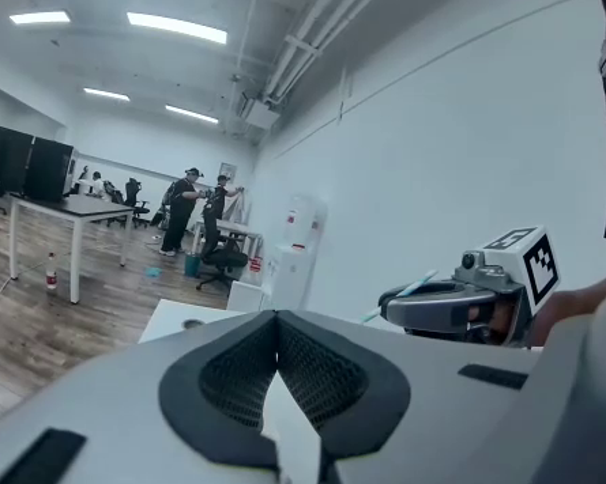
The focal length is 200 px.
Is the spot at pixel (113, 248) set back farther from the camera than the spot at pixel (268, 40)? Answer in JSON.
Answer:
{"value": true}
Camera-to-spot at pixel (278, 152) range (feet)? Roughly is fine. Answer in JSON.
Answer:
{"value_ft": 11}
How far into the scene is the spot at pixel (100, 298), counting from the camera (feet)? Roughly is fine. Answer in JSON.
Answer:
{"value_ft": 4}
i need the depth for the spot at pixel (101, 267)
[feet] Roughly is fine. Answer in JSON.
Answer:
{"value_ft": 6}
